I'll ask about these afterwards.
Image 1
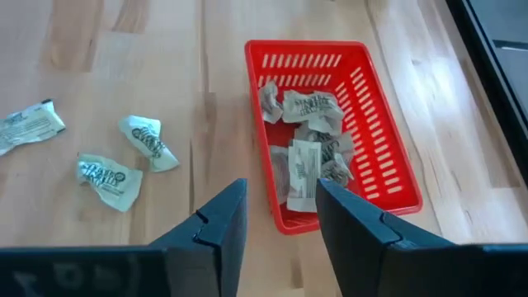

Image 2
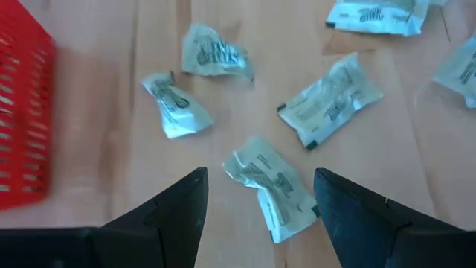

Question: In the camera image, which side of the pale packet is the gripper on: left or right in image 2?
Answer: left

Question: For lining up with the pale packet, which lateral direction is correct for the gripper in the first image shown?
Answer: left

